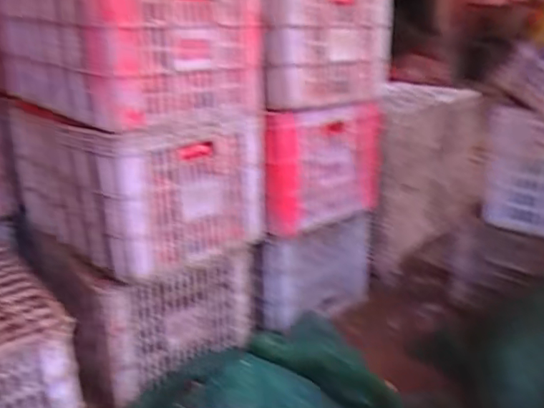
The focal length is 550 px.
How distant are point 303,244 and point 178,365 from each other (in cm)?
39.1

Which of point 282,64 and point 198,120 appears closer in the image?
point 198,120

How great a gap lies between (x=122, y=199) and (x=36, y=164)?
0.29m

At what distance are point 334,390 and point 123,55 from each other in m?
0.74

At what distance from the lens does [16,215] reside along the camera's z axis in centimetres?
134.3

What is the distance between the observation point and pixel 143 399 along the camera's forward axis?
1.02m

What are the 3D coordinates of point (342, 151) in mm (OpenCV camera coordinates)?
(167, -125, 1294)

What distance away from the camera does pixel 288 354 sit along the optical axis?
1134 millimetres

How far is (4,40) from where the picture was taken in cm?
103.8

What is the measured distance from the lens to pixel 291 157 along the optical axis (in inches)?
47.43

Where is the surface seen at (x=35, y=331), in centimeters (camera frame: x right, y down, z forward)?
(-37.6, 20.2, 86.6)

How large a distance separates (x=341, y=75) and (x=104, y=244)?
62.7cm

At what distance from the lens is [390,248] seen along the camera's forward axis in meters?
1.68

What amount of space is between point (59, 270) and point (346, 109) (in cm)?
71.8

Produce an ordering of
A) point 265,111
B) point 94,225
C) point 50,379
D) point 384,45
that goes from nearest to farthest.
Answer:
1. point 50,379
2. point 94,225
3. point 265,111
4. point 384,45

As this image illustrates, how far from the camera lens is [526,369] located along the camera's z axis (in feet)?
3.37

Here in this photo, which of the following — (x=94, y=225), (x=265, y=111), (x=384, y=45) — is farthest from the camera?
(x=384, y=45)

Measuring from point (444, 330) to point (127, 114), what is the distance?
0.88m

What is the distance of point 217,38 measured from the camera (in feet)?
3.06

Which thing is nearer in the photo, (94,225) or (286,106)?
(94,225)

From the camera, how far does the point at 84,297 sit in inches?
40.94

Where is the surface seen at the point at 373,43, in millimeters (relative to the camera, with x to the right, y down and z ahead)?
(229, -363, 1233)
